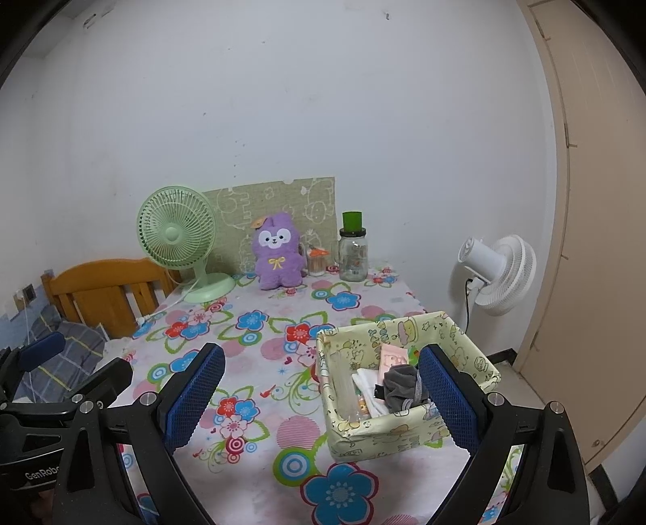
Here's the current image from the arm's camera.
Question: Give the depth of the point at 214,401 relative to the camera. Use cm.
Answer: ~32.4 centimeters

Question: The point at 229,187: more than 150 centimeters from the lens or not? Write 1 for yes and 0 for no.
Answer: 0

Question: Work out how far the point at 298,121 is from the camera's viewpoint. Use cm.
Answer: ~62.7 centimeters

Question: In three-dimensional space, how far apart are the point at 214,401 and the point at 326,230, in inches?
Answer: ~23.1 inches

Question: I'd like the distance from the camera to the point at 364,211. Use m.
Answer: ~0.750 meters

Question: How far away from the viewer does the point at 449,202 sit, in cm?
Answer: ~75.1 centimeters

